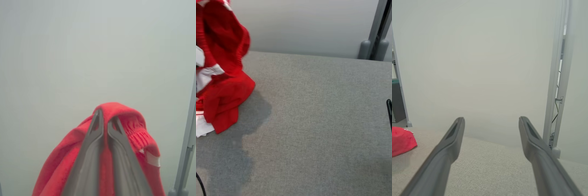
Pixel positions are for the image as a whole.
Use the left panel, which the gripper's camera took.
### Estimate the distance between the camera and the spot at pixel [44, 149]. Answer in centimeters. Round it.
65cm

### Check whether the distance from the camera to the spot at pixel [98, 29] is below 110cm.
yep

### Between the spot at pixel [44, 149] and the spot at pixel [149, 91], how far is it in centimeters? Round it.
57cm

